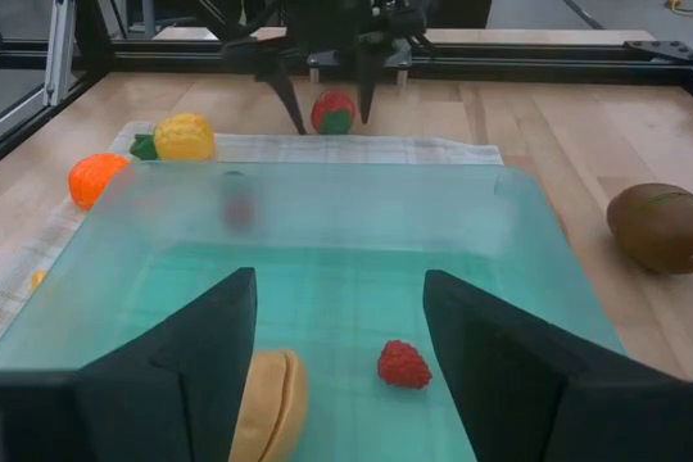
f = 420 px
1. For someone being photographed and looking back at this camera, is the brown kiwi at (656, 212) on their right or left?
Left
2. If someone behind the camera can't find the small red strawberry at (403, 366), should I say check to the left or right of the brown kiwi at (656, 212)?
Left
